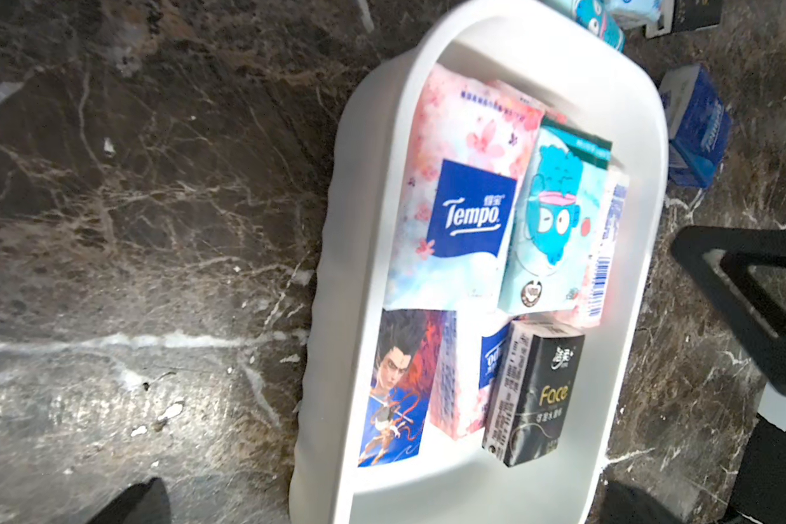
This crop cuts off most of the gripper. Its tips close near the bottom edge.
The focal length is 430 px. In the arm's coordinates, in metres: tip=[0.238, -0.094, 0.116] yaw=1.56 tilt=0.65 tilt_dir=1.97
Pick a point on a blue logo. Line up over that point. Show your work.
Blue logo: pixel (475, 194)
Spot straight below the gripper: (254, 347)
Error right in the picture ≈ 0.057 m
Error up in the picture ≈ 0.060 m
Picture right, in the arm's axes = (cos(yaw), sin(yaw)) = (cos(1.56), sin(1.56)) = (0.011, 1.000)
Picture up, in the arm's axes = (-sin(yaw), cos(yaw)) = (-1.000, 0.011)
Move = error right × picture right + error up × picture up = 0.057 × (0.011, 1.000) + 0.060 × (-1.000, 0.011) = (-0.059, 0.058) m
Target = tip + move = (0.238, -0.094) + (-0.059, 0.058) = (0.179, -0.036) m
Distance to move = √((-0.059)² + 0.058²) = 0.083 m
Lined up before moving (within 0.02 m)? 0.083 ≥ 0.02, so no
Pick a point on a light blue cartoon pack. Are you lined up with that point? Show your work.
Light blue cartoon pack: pixel (560, 209)
Spot straight below the gripper: (254, 347)
Error right in the picture ≈ 0.103 m
Error up in the picture ≈ 0.052 m
Picture right, in the arm's axes = (cos(yaw), sin(yaw)) = (cos(1.56), sin(1.56)) = (0.011, 1.000)
Picture up, in the arm's axes = (-sin(yaw), cos(yaw)) = (-1.000, 0.011)
Move = error right × picture right + error up × picture up = 0.103 × (0.011, 1.000) + 0.052 × (-1.000, 0.011) = (-0.051, 0.104) m
Target = tip + move = (0.238, -0.094) + (-0.051, 0.104) = (0.187, 0.010) m
Distance to move = √((-0.051)² + 0.104²) = 0.116 m
Lined up (within 0.02 m)? 0.116 ≥ 0.02, so no
